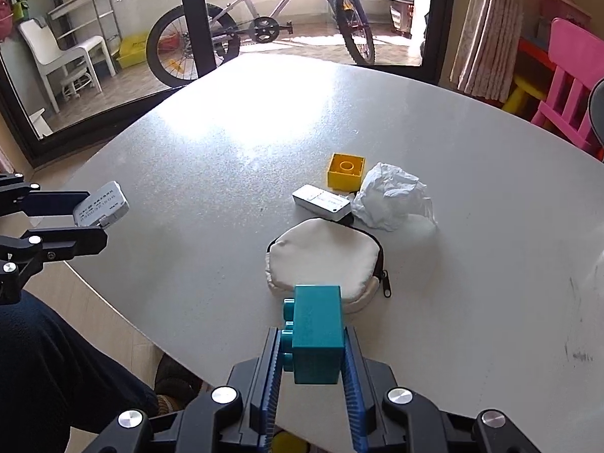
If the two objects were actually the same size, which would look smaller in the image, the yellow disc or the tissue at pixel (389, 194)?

The yellow disc

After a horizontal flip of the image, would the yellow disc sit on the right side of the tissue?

Yes

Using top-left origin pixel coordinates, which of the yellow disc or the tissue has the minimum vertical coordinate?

The tissue

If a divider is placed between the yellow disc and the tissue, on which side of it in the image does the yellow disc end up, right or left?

Left

